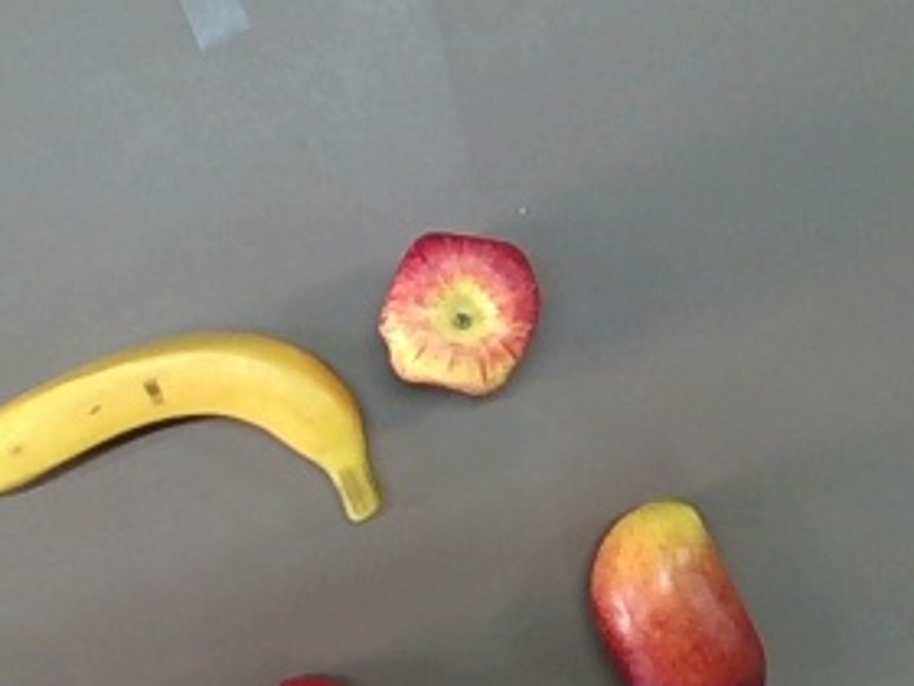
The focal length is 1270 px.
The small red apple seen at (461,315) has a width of 6.0 cm.
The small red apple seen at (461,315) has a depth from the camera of 51.0 cm.
